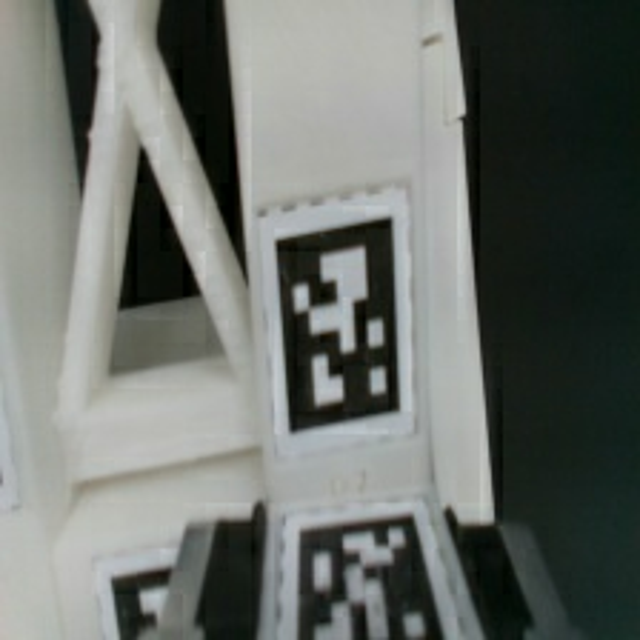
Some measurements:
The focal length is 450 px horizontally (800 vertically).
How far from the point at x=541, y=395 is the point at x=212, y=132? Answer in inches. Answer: 5.6 inches or so.
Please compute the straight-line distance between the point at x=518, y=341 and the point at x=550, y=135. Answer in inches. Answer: The distance is about 1.8 inches.
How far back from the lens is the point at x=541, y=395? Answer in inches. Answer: Approximately 7.4 inches.
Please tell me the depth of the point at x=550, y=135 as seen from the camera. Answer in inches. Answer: Its depth is about 6.8 inches.
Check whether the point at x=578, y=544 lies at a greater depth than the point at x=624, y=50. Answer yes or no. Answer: yes
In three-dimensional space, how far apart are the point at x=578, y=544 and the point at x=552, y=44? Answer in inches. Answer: 4.7 inches
